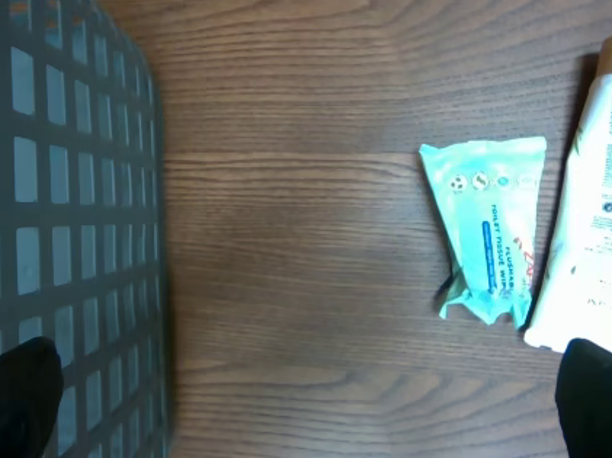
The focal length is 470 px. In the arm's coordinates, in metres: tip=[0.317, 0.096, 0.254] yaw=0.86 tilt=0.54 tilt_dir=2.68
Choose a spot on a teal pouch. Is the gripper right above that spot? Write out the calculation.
Teal pouch: pixel (481, 173)
Spot straight below the gripper: (351, 264)
Gap right in the picture ≈ 0.089 m
Gap up in the picture ≈ 0.065 m
Picture right, in the arm's axes = (cos(yaw), sin(yaw)) = (cos(0.86), sin(0.86)) = (0.652, 0.758)
Picture up, in the arm's axes = (-sin(yaw), cos(yaw)) = (-0.758, 0.652)
Move = gap right · picture right + gap up · picture up = 0.089 · (0.652, 0.758) + 0.065 · (-0.758, 0.652) = (0.009, 0.110) m
Target = tip + move = (0.317, 0.096) + (0.009, 0.110) = (0.326, 0.206) m
Length of the move = √(0.009² + 0.110²) = 0.110 m
Lined up (within 0.02 m)? 0.110 ≥ 0.02, so no
